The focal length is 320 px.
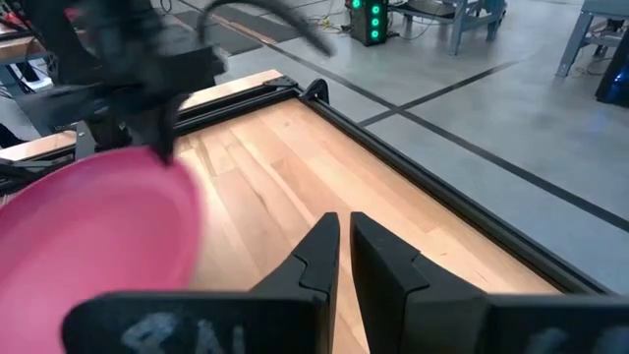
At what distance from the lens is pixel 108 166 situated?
339mm

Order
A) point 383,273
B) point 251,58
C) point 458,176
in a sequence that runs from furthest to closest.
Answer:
point 251,58 → point 458,176 → point 383,273

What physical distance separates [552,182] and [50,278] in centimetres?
183.5

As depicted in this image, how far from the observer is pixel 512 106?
6.757 ft

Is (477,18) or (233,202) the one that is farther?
(477,18)

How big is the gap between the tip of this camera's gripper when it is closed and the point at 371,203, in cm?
32.3

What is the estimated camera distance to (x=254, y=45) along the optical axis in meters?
3.574

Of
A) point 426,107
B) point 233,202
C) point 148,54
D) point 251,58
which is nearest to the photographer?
point 148,54

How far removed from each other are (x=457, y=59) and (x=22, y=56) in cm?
296.0

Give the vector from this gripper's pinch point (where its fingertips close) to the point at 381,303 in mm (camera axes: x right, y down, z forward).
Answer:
(5, 11, -37)

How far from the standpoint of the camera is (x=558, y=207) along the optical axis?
136.9 cm

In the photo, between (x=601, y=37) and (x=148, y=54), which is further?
(x=601, y=37)

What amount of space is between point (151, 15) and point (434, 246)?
365 millimetres

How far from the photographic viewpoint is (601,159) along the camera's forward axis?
158.8 centimetres

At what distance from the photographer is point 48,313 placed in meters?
0.262

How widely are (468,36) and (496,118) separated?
164.4 centimetres

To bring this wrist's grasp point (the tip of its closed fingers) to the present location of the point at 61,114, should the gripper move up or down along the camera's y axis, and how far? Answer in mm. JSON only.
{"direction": "up", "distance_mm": 64}

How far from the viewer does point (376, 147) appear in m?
0.500

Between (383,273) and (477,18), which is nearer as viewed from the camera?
(383,273)

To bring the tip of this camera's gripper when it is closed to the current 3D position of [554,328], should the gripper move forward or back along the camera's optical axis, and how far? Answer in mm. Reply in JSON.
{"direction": "back", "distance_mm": 77}

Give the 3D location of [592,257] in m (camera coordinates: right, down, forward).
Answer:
(1.043, 0.301, 1.173)

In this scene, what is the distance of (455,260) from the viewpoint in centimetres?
34.4

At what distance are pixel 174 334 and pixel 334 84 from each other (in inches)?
105.12

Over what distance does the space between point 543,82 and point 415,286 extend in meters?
2.886

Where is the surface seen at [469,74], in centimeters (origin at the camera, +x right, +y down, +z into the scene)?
(122.5, -82.4, 249.3)

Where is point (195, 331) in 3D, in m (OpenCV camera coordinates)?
(-0.012, 0.016, 0.032)

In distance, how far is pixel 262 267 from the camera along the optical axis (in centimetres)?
35.8
